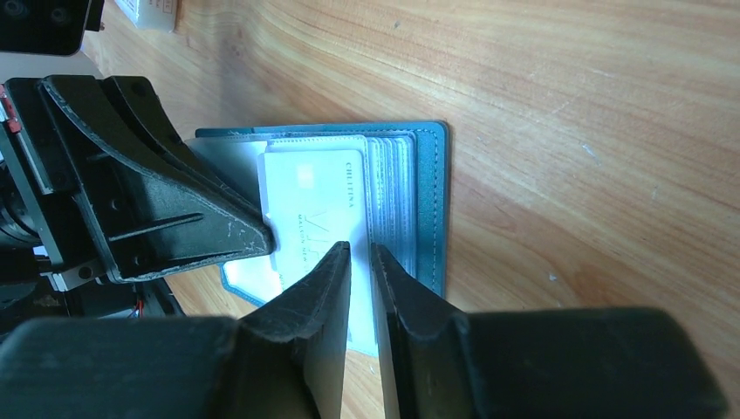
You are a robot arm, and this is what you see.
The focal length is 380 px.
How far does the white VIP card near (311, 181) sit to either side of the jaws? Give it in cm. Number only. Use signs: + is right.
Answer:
-1.7
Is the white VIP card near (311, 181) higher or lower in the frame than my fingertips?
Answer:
higher
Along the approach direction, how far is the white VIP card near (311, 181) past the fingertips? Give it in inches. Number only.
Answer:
1.1
